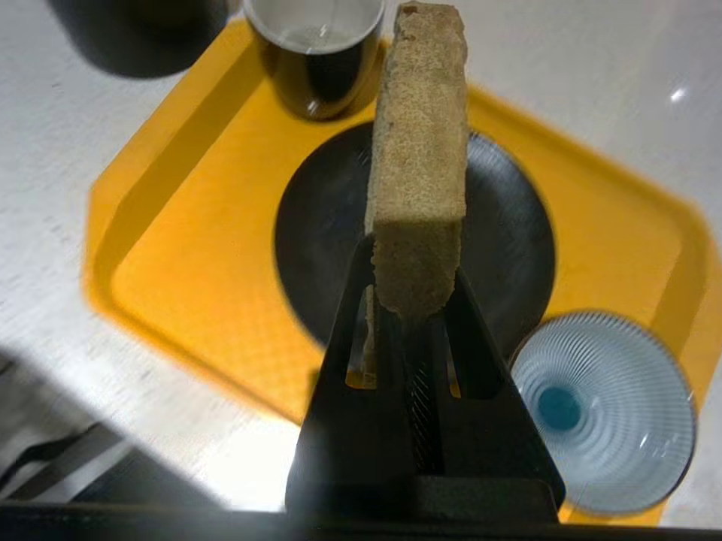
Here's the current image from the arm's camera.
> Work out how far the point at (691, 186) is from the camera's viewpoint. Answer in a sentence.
The depth at the point at (691, 186) is 39.2cm.
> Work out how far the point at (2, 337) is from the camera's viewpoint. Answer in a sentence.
The depth at the point at (2, 337) is 32.5cm.
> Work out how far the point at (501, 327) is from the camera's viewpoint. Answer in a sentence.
The depth at the point at (501, 327) is 33.5cm.
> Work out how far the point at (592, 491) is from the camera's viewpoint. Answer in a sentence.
The depth at the point at (592, 491) is 28.3cm.
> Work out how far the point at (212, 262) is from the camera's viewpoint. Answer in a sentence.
The depth at the point at (212, 262) is 34.7cm.
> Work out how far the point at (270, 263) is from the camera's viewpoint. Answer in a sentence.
The depth at the point at (270, 263) is 35.0cm.
